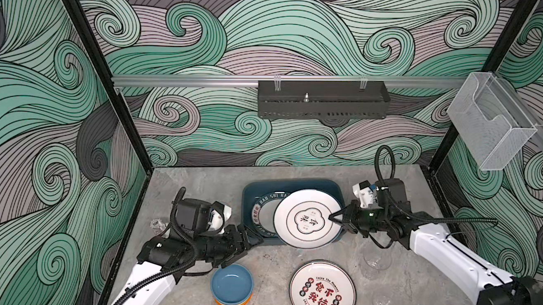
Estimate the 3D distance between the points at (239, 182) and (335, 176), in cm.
38.9
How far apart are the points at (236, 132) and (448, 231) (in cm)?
85.9
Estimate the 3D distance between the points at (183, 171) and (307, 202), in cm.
61.0
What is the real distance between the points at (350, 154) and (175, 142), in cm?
71.3
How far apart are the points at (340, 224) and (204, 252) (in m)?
0.368
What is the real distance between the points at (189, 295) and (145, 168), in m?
0.617
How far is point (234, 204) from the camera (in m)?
1.123
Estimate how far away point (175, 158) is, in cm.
125.8
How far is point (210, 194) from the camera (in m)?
1.170
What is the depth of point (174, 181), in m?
1.204
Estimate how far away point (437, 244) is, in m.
0.560
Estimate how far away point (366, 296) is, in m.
0.899
